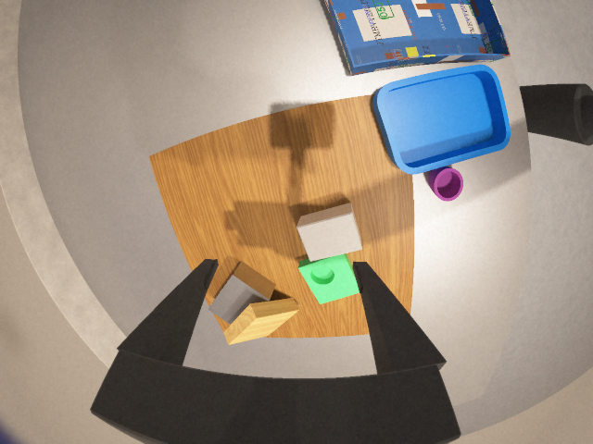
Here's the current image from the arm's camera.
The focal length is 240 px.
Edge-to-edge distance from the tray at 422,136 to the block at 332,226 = 6 cm
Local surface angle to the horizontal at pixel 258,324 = 45°
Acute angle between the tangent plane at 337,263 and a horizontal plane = 0°
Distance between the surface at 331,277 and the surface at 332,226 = 9 cm
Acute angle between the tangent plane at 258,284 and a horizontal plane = 90°
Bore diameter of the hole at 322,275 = 3 cm
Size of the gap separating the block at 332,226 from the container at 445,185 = 9 cm
